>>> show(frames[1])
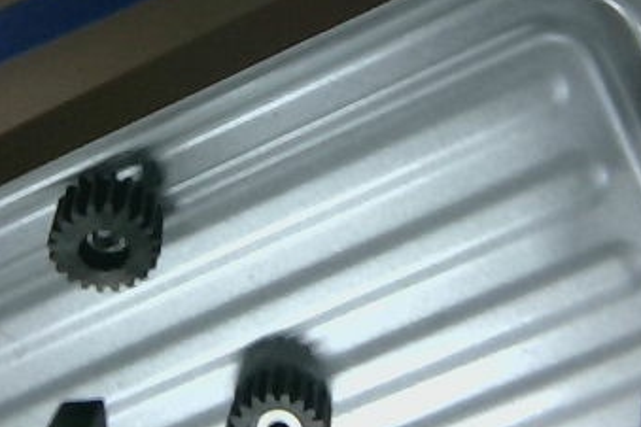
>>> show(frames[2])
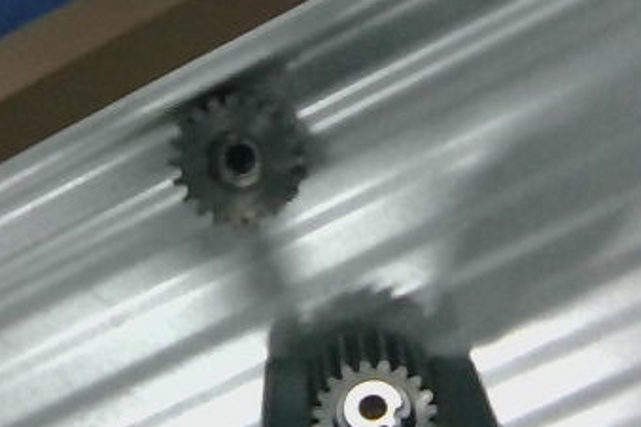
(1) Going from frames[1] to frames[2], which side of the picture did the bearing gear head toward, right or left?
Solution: right
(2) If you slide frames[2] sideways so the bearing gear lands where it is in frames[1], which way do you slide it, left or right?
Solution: left
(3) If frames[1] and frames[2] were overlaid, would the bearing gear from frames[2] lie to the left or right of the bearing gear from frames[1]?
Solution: right
